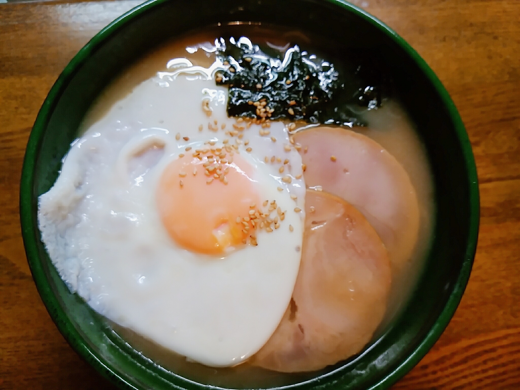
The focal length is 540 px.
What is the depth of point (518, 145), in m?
0.23
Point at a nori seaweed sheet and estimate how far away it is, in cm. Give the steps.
Pixel: (299, 83)
Edges: (219, 72), (386, 94)
Apparent span = sqrt((386 - 219)^2 + (94 - 72)^2) = 168 px
Actual span: about 7.3 cm
Depth = focal length * actual span / apparent span = 540 * 7.3 / 168 = 23.5 cm
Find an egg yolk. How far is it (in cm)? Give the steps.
Pixel: (206, 203)
Edges: (159, 214), (256, 190)
Apparent span = sqrt((256 - 159)^2 + (214 - 190)^2) = 100 px
Actual span: about 3.9 cm
Depth = focal length * actual span / apparent span = 540 * 3.9 / 100 = 21.1 cm
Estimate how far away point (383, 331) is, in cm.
21.7
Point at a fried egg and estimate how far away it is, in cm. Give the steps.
Pixel: (180, 219)
Edges: (132, 92), (238, 362)
Apparent span = sqrt((238 - 132)^2 + (362 - 92)^2) = 290 px
Actual span: about 11.3 cm
Depth = focal length * actual span / apparent span = 540 * 11.3 / 290 = 21.0 cm
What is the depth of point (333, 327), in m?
0.21
